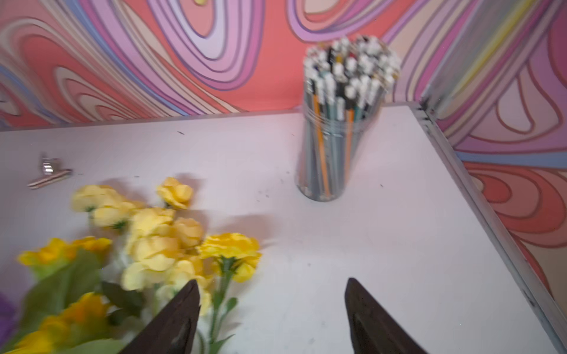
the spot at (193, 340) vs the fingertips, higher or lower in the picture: lower
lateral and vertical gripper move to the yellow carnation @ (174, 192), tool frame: left: 14.7 cm, then down: 5.9 cm
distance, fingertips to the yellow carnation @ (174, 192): 24.2 cm
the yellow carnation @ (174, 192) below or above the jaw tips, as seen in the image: above
